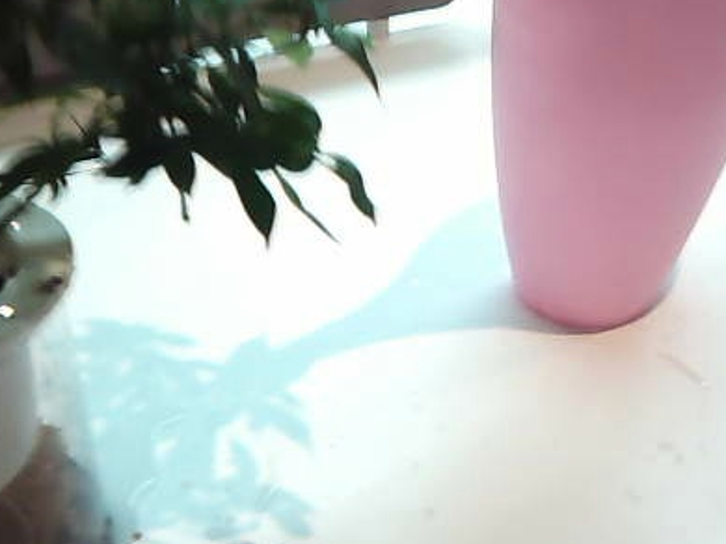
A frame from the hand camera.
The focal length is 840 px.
### What distance is there between point column 697, row 172 and the can at column 630, row 110? I need it in mm. Roughly is fine. Number only.
56

### Tell me which of the can at column 630, row 110 and point column 453, row 161 is more distant from the lens.
point column 453, row 161

### Report the depth value at point column 434, row 380. I need it in mm. Roughly is fine. Number only.
418

### Please report the distance between the lens and point column 516, row 477. I need it in mm. Roughly is fine. Number only.
366

### What is the depth value of point column 605, row 395? I need it in mm. Roughly is fine. Number only.
410

### I want to know how far point column 349, row 416 is from point column 434, row 380. I need it in mm. Roughly is fine. Number only.
49

